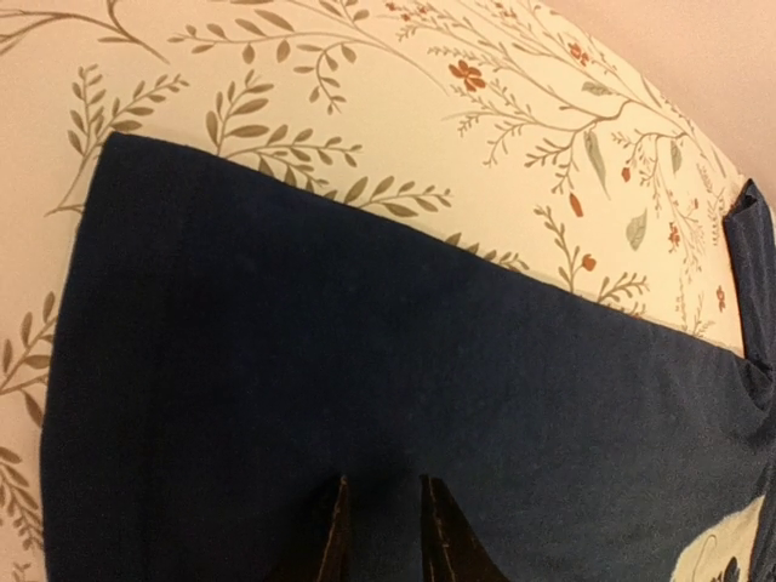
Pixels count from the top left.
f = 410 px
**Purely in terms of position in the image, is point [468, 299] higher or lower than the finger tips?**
Point [468, 299] is higher in the image.

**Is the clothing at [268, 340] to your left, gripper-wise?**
Yes

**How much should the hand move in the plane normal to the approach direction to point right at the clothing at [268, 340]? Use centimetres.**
Move the gripper 2.8 cm to the left and 3.5 cm up.

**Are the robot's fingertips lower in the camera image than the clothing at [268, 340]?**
Yes.

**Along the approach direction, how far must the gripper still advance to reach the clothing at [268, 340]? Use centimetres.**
1.8 cm more.

